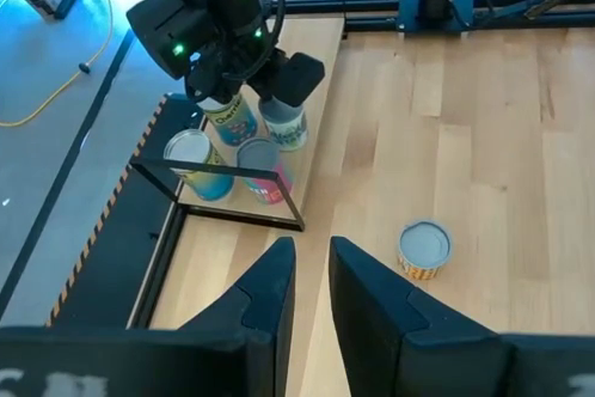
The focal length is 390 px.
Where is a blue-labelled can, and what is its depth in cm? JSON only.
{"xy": [231, 117], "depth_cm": 57.6}
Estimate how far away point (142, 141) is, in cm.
191.5
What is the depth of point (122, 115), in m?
2.07
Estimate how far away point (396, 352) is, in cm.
6.1
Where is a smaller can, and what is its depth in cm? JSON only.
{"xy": [425, 239], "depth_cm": 48.9}
